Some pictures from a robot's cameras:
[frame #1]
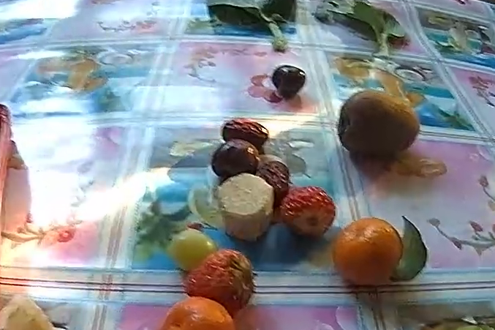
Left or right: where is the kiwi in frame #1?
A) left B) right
B) right
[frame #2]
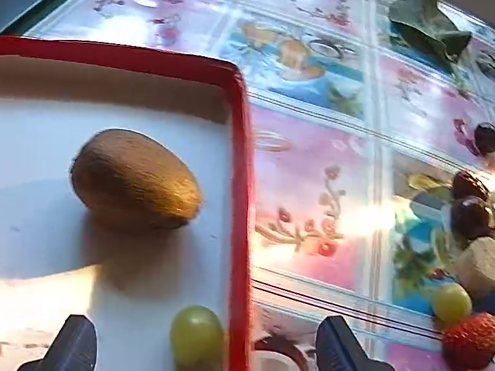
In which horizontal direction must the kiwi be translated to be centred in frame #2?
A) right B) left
A) right
